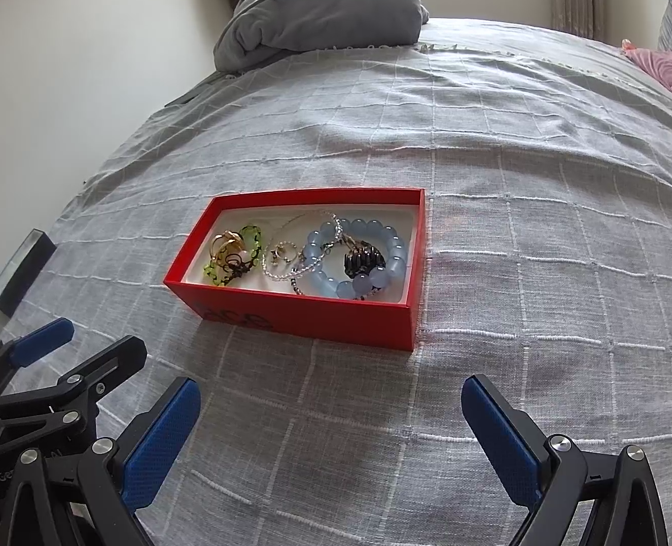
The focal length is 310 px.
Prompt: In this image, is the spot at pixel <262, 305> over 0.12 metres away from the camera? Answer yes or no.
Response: yes

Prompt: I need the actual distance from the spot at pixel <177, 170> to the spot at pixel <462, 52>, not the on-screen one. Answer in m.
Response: approximately 0.666 metres

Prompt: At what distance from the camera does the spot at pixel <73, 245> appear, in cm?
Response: approximately 41.8 centimetres

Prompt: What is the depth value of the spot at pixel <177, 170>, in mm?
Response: approximately 452 millimetres

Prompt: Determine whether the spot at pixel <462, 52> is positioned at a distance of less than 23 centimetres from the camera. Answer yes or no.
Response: no

